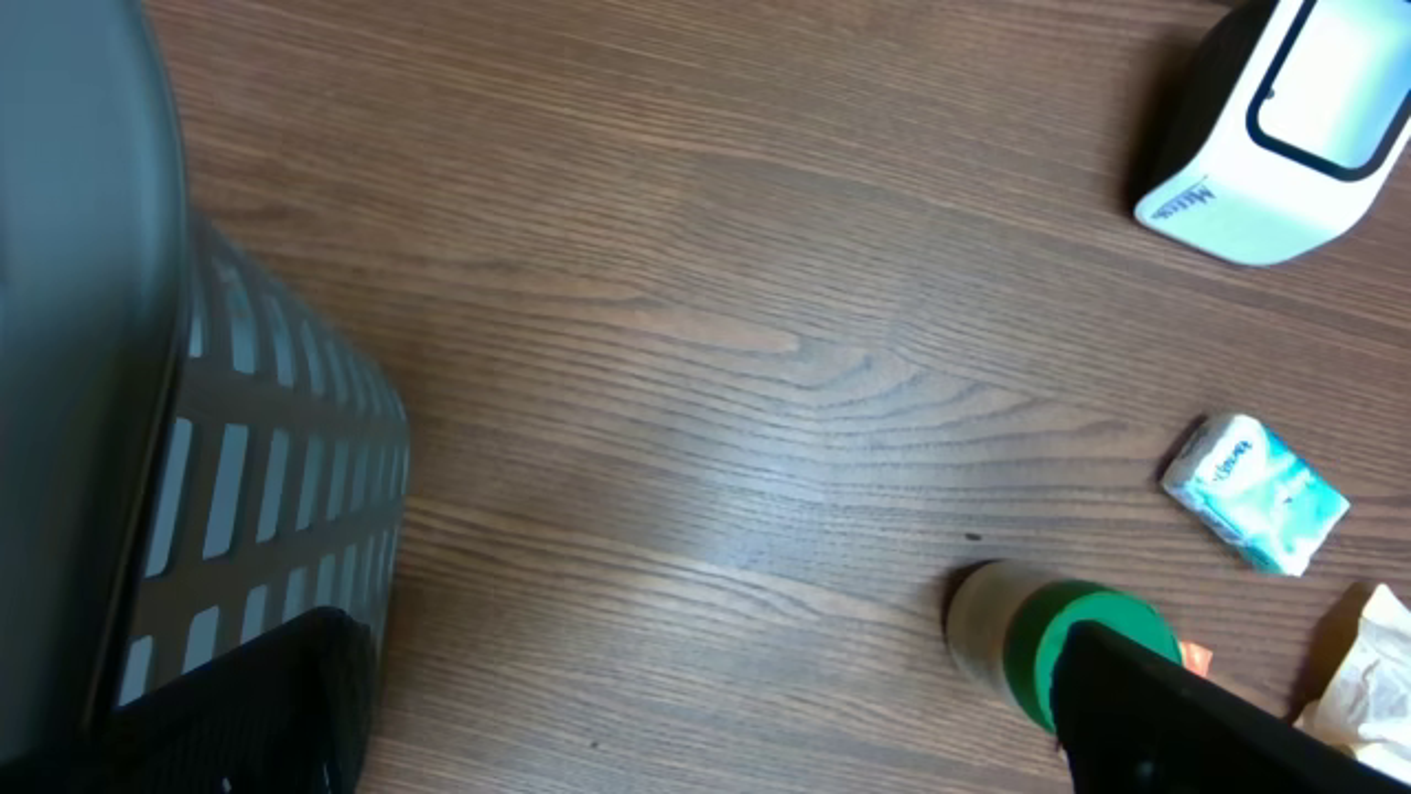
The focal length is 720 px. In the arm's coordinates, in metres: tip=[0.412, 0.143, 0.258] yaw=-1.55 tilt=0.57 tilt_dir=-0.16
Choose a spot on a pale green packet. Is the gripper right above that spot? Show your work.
Pale green packet: pixel (1237, 477)
Spot straight below the gripper: (643, 520)
Gap right in the picture ≈ 0.302 m
Gap up in the picture ≈ 0.024 m
Picture right, in the arm's axes = (cos(yaw), sin(yaw)) = (cos(-1.55), sin(-1.55)) = (0.021, -1.000)
Picture up, in the arm's axes = (-sin(yaw), cos(yaw)) = (1.000, 0.021)
Move = gap right × picture right + gap up × picture up = 0.302 × (0.021, -1.000) + 0.024 × (1.000, 0.021) = (0.030, -0.301) m
New position = tip + move = (0.412, 0.143) + (0.030, -0.301) = (0.442, -0.158) m
Distance to move = √(0.030² + (-0.301)²) = 0.302 m
Lined up (within 0.02 m)? 0.302 ≥ 0.02, so no
